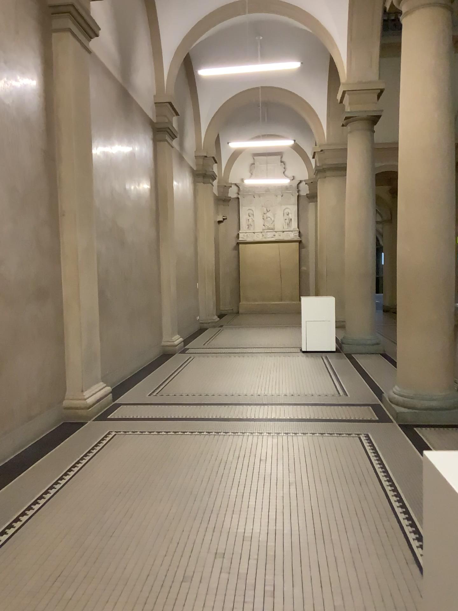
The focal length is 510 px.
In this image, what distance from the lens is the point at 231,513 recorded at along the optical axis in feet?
10.1

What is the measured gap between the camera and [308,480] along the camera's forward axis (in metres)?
3.56

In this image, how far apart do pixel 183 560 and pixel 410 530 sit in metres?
1.21

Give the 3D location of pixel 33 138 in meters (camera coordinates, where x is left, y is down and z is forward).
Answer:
(1.77, -1.48, 4.55)

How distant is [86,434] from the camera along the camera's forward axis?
4.64 metres

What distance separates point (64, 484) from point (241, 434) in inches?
63.8

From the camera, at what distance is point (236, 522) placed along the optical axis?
2.97 metres

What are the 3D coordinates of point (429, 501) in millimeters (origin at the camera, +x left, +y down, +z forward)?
(-489, 484, 1244)

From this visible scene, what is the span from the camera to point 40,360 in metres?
4.83

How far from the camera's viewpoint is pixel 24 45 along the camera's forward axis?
435cm

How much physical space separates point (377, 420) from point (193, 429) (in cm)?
171

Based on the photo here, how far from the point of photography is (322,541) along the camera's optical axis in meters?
2.75

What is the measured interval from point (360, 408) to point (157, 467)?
216cm

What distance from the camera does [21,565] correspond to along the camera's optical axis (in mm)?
2607

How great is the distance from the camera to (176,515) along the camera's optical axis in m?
3.07

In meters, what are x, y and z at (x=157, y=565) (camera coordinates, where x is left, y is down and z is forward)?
(0.37, 1.33, 2.57)
